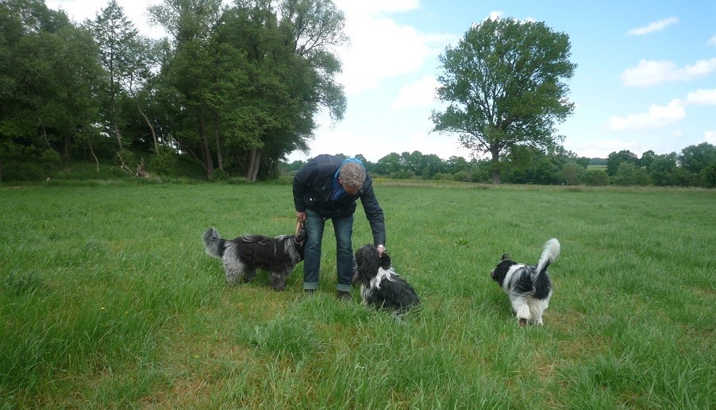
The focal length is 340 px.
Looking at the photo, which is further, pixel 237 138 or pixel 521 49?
pixel 521 49

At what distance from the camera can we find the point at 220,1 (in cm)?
3612

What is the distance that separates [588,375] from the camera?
2859mm

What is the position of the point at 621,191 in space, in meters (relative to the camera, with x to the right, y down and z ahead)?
(26.57, -1.40, 34.22)

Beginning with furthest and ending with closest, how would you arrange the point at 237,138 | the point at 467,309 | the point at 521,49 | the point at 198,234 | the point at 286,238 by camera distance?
the point at 521,49 → the point at 237,138 → the point at 198,234 → the point at 286,238 → the point at 467,309

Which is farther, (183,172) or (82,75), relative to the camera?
(183,172)

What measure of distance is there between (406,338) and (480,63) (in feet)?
157

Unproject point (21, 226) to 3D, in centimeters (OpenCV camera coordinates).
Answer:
(-802, 52, 806)

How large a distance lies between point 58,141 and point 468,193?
129 feet

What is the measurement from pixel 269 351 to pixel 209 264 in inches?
127

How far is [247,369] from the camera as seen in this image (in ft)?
8.65

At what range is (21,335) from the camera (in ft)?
8.45

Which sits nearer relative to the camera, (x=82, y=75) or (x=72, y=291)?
(x=72, y=291)

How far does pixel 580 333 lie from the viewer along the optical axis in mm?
3871

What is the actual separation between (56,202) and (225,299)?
13152 millimetres

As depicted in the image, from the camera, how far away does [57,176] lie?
87.9 ft

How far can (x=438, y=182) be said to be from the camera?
156ft

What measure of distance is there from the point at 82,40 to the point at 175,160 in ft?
47.7

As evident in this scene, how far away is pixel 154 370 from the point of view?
8.45ft

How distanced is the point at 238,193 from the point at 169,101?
22.8 m

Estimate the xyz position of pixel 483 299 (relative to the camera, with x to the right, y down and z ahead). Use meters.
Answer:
(1.73, 1.30, 4.70)

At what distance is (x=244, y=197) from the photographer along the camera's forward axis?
1903cm

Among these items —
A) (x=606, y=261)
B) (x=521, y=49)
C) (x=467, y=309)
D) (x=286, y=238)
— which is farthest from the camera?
(x=521, y=49)
